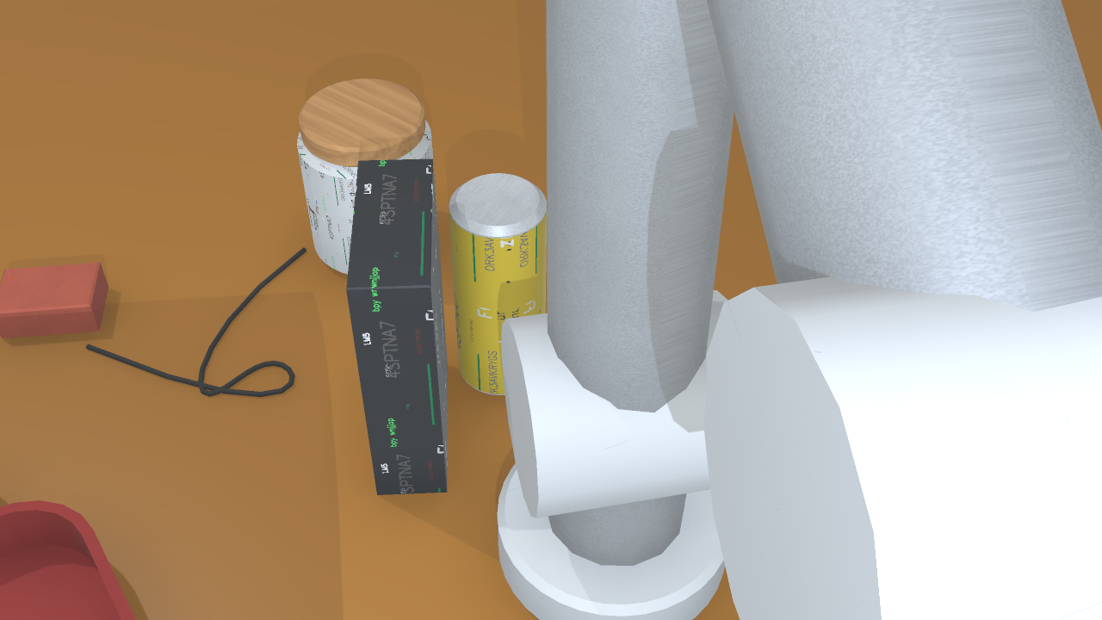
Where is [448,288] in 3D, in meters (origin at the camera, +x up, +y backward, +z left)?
(0.015, -0.772, 0.068)

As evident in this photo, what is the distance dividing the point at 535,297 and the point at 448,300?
0.400 ft

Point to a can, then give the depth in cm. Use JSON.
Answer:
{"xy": [495, 268], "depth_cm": 62.7}

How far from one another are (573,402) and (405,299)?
10.2cm

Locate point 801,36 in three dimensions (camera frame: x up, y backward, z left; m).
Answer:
(0.055, -0.232, -0.050)

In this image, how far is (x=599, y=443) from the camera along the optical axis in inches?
19.65

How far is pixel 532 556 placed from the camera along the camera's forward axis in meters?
0.583

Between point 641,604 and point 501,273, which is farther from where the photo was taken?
point 501,273

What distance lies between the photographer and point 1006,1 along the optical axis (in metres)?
0.223

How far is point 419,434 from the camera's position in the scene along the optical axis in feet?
2.020

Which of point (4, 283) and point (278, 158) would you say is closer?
point (4, 283)

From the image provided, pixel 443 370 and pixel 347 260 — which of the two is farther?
pixel 347 260

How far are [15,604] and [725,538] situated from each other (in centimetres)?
46.4

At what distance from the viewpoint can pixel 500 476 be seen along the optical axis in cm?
66.2

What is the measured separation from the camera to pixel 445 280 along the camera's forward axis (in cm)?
77.7

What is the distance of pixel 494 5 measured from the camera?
3.385 feet

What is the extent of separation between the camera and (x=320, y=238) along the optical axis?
76.5cm

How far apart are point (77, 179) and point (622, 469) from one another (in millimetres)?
534
